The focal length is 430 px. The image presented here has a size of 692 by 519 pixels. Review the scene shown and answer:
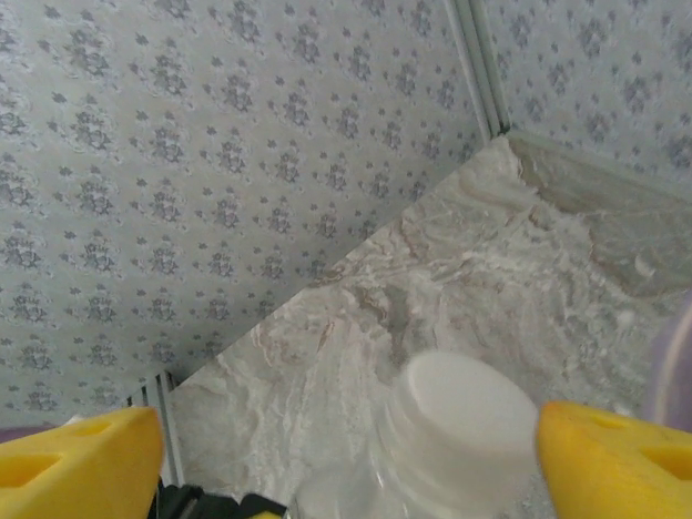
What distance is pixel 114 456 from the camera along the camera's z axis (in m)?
0.074

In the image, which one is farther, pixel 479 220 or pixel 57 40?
pixel 479 220

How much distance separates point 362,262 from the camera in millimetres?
688

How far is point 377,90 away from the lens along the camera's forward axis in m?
0.663

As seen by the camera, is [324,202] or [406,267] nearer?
[406,267]

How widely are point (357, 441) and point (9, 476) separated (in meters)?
0.467

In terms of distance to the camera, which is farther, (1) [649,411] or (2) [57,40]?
(2) [57,40]

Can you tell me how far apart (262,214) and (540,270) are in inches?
16.03

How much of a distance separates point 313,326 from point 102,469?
22.83 inches

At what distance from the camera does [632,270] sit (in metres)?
0.482

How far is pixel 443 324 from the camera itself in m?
0.547

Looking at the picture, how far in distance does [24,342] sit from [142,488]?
673 mm

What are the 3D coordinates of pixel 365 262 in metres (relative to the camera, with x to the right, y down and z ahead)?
(0.030, 0.005, 0.685)

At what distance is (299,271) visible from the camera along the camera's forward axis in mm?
762

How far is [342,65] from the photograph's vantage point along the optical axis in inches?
24.43

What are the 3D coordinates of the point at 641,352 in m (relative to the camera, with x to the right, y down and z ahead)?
(0.292, 0.092, 0.424)

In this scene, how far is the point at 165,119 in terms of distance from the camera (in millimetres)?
553

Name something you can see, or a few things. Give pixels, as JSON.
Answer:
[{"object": "white-capped bottle", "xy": [460, 428]}]
